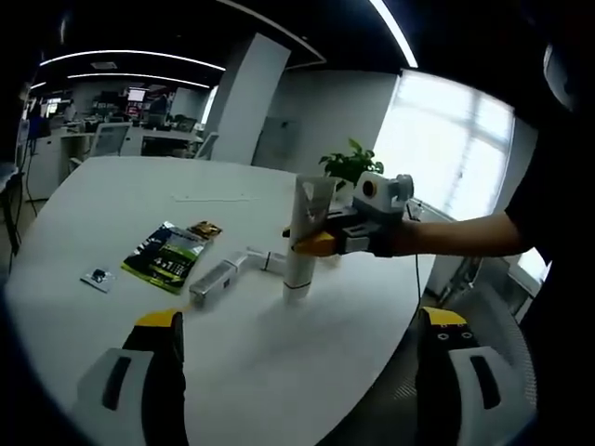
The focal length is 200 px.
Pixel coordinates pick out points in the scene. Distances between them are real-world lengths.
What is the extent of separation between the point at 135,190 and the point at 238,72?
2823 mm

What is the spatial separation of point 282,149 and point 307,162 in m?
0.64

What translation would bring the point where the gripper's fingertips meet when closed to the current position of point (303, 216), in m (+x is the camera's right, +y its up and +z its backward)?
(0.005, 0.057, -0.103)

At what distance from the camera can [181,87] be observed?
408.6 cm

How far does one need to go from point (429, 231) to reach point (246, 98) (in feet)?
10.33

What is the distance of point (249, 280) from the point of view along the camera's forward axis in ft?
1.01

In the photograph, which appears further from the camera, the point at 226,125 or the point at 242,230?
the point at 226,125

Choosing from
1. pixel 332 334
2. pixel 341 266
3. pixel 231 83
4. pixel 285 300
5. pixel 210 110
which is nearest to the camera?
pixel 332 334

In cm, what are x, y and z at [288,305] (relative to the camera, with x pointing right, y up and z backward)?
(-1.9, -12.7, -28.6)

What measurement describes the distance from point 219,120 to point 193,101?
3.67 m

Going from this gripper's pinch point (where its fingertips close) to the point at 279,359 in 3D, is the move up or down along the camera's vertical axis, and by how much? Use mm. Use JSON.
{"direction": "down", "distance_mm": 112}

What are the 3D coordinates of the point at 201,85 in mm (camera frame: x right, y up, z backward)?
(-3089, 4275, -4402)

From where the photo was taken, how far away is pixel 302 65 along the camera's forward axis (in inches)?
121.94

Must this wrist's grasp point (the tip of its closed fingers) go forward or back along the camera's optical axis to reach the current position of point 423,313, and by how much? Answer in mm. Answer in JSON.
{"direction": "back", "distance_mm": 33}

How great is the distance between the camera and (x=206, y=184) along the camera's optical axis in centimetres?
65.4

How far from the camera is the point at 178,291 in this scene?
227mm

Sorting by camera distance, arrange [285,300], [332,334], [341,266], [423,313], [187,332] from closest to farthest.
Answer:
[423,313]
[187,332]
[332,334]
[285,300]
[341,266]

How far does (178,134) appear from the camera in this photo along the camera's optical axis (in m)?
2.24

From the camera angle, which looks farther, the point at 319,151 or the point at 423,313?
the point at 319,151

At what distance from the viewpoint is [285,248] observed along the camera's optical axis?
17.42 inches

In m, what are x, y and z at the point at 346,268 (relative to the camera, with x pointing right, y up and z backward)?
(0.107, -0.106, -0.447)

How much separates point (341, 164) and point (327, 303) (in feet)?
2.86

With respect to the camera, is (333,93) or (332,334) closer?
(332,334)

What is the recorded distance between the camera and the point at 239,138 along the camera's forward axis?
2818mm

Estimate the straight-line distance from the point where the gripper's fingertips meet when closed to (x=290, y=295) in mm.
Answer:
167

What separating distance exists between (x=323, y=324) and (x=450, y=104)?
2.92 meters

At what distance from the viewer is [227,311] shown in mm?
234
